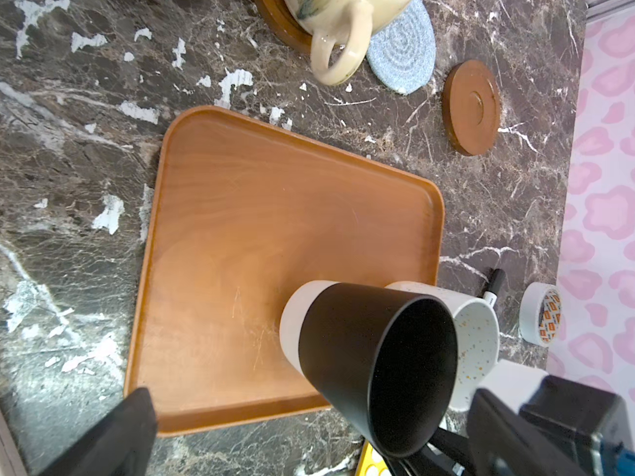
> remaining end effector advance to the woven grey-blue round coaster seen at (403, 51)? I need it in mm. No need to be exact. Use a full sentence.
The woven grey-blue round coaster seen at (403, 51) is 325 mm ahead.
> How far are the pincers' tips from the brown coaster seen at (472, 94)? I need it in mm. No need to be exact. Tell me briefly.
The brown coaster seen at (472, 94) is 433 mm away.
> What forward advance puts the fingertips level with the black mug seen at (370, 341)? I need it in mm. No need to be exact. Tell me briefly.
Around 76 mm forward.
